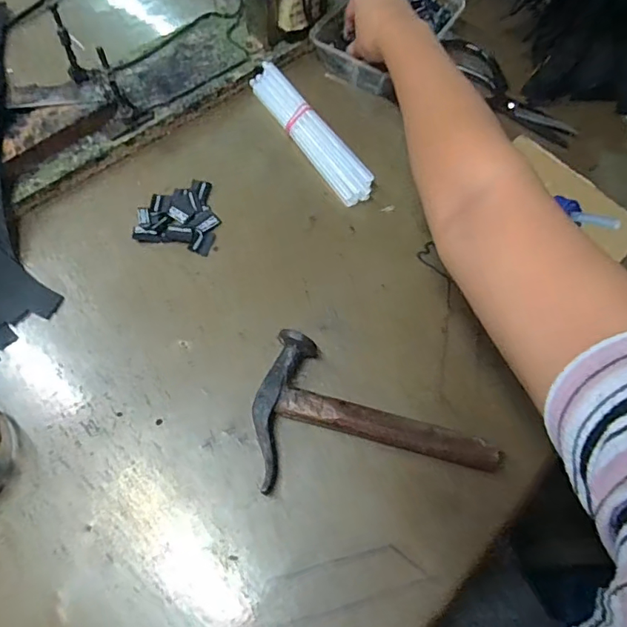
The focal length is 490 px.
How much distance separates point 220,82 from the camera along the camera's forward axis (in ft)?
1.719

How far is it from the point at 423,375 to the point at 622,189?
31.5 centimetres

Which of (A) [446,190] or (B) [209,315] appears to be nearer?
(A) [446,190]

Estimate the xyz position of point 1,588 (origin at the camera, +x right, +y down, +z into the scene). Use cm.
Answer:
(-21.1, 18.6, 33.2)

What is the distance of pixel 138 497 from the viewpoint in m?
0.357

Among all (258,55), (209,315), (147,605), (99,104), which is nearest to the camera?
(147,605)

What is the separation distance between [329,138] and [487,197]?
0.231 metres

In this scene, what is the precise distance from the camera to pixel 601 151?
52.2cm

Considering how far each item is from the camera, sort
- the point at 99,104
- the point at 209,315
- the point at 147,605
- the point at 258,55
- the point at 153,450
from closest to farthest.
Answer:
the point at 147,605 < the point at 153,450 < the point at 209,315 < the point at 99,104 < the point at 258,55

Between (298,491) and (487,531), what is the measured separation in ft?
0.463

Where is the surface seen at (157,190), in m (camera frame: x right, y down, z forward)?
(-0.150, -0.118, 0.473)

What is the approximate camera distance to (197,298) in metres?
0.429

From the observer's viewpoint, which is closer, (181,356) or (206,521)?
(206,521)

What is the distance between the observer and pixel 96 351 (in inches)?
15.82

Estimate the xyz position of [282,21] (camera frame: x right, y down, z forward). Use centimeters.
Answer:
(-3.3, -31.4, 52.8)

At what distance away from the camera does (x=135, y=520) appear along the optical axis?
35.0 centimetres

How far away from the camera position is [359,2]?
48.5 centimetres

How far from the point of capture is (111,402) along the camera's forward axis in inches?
15.16

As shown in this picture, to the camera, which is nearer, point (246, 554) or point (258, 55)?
point (246, 554)

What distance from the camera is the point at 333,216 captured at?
1.567 feet

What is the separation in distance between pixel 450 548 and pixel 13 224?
1.501ft

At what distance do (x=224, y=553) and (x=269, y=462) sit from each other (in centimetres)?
6.9

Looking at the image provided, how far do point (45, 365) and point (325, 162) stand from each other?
1.021 feet
